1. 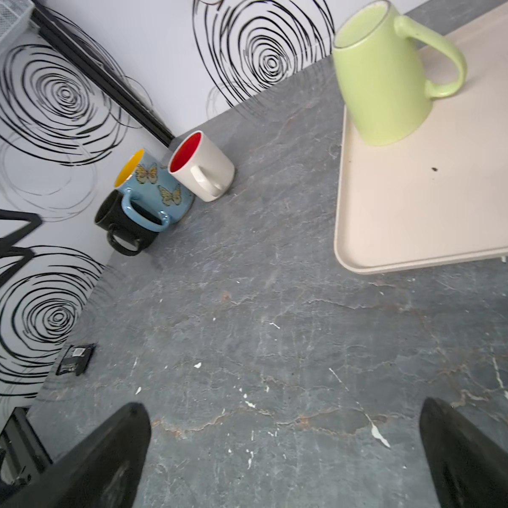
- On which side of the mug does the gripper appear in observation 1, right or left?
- left
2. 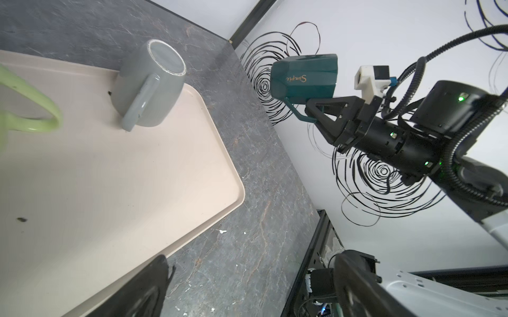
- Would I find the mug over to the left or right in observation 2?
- left
